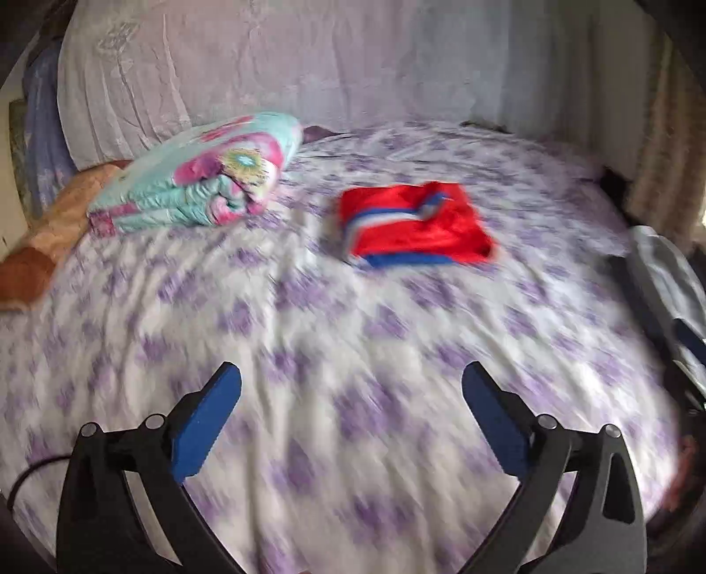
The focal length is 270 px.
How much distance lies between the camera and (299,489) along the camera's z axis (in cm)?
15.9

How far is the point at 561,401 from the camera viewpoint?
20.0cm

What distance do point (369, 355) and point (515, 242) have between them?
13.65 inches

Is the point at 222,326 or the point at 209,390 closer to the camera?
the point at 209,390

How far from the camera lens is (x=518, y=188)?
579 millimetres

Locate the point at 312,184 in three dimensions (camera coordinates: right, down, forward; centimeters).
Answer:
(-8.3, -22.4, 53.9)

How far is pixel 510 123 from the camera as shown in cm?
60.6

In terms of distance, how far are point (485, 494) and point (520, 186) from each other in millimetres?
706

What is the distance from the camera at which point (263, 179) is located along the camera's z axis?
16.21 inches

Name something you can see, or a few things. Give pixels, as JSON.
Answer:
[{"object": "tan-orange cushion", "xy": [58, 220]}]

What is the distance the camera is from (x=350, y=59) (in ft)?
1.766

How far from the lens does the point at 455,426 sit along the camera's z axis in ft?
0.651

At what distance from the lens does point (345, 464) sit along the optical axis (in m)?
0.177

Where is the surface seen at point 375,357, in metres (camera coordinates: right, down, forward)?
(0.023, 0.063, 0.253)

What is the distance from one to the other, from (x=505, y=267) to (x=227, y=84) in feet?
2.695

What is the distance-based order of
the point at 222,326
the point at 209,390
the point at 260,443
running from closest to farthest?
the point at 209,390 < the point at 260,443 < the point at 222,326

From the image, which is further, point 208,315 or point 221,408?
point 208,315

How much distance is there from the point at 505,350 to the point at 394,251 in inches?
7.33
